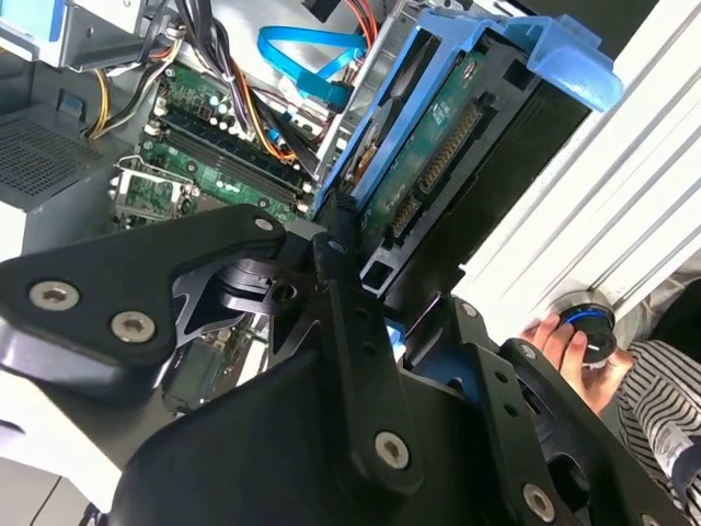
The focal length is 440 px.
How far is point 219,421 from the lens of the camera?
6.3 cm

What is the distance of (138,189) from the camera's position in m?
0.426

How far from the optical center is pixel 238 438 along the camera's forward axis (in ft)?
0.202

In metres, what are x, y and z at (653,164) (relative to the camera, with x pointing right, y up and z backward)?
(0.287, 0.090, -0.404)

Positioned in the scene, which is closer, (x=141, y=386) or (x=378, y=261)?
(x=141, y=386)

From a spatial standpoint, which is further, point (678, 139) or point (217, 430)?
point (678, 139)

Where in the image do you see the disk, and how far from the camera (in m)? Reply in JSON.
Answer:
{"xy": [438, 152], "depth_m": 0.115}

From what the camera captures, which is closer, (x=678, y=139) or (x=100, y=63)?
(x=100, y=63)

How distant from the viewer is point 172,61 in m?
0.367

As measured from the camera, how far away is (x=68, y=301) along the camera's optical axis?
6.5cm

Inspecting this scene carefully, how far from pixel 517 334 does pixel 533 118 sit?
1.502 feet

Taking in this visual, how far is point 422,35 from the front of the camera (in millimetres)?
164

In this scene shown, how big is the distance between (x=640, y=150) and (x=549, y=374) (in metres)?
0.384

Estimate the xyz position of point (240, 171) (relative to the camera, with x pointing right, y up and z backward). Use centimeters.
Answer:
(-10.0, 8.3, -40.2)

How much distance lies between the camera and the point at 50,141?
0.360 meters

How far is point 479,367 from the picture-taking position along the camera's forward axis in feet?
0.308

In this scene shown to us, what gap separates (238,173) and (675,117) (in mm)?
397

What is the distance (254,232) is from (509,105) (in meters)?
0.069
